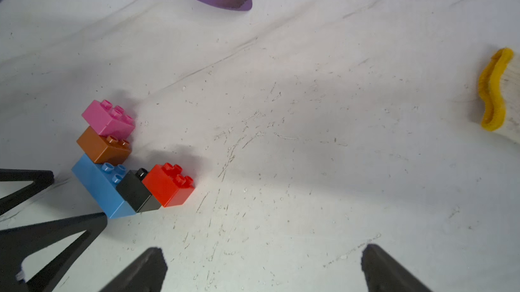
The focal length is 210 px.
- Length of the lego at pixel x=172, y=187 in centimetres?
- Best guess, 4.0 centimetres.
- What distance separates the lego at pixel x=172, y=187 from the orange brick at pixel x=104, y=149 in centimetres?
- approx 7.8 centimetres
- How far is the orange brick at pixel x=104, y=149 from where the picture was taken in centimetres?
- About 19.9 centimetres.
